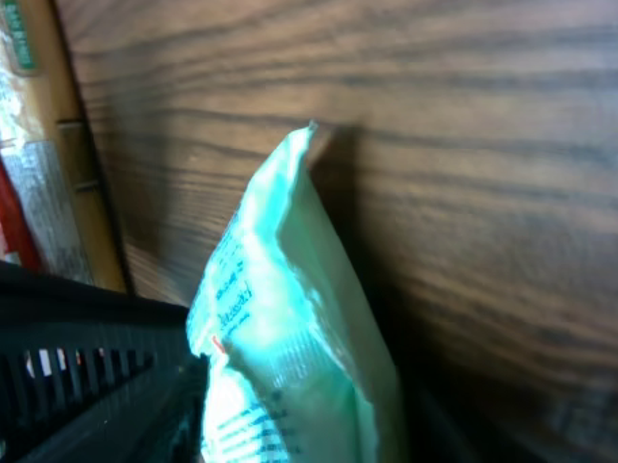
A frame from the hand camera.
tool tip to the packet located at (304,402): 0.017m
